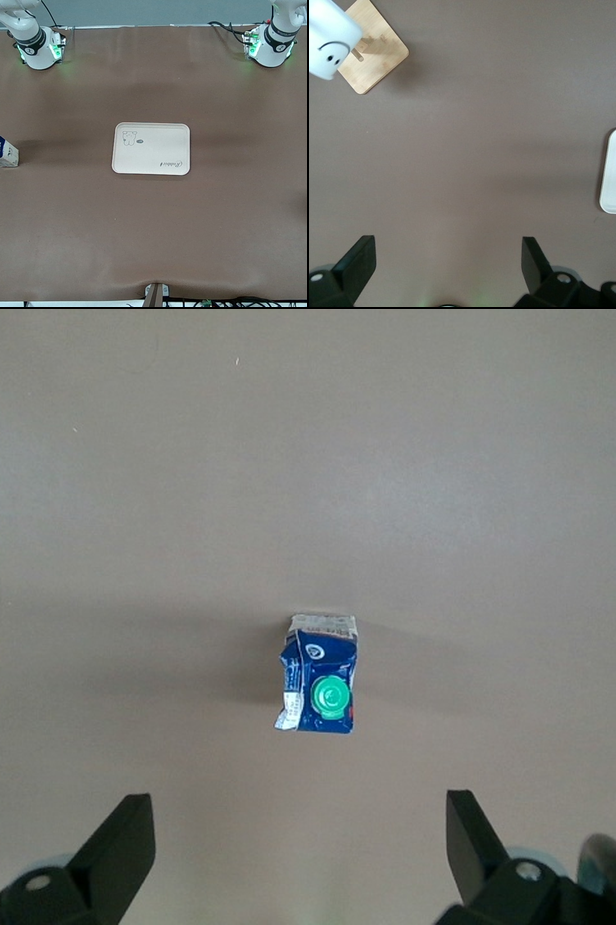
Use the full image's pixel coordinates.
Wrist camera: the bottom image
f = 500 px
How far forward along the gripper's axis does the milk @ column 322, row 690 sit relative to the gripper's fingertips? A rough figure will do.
about 10 inches
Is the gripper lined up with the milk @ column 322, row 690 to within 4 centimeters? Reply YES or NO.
YES
